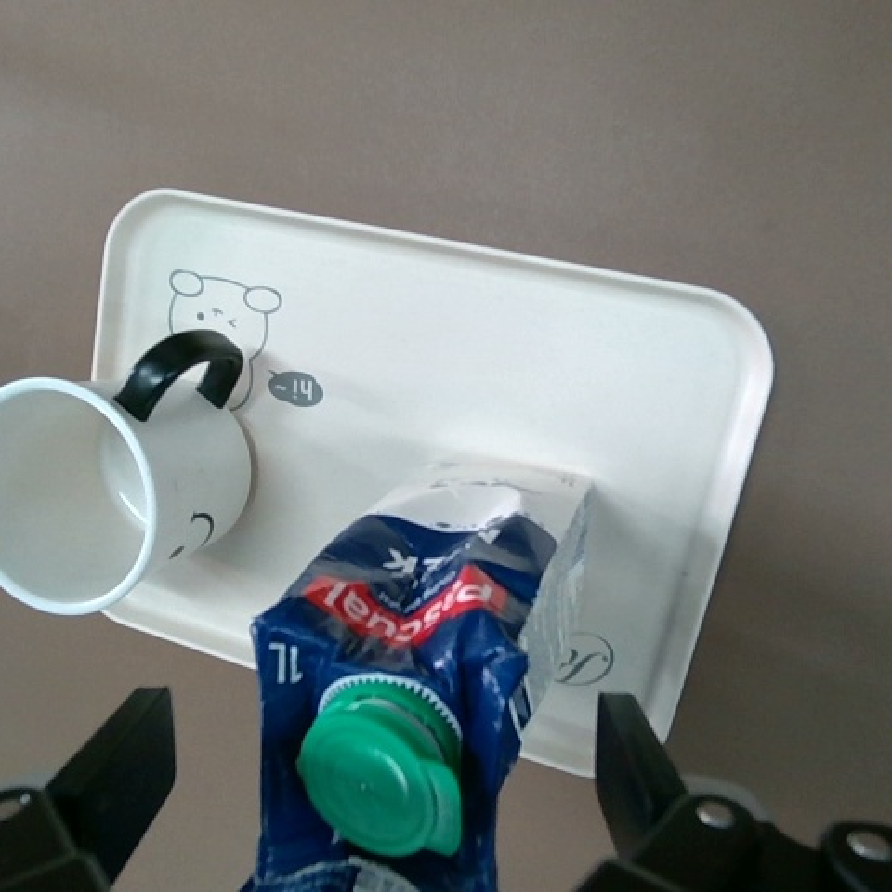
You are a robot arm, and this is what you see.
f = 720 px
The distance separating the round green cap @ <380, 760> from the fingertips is 3.2 cm.
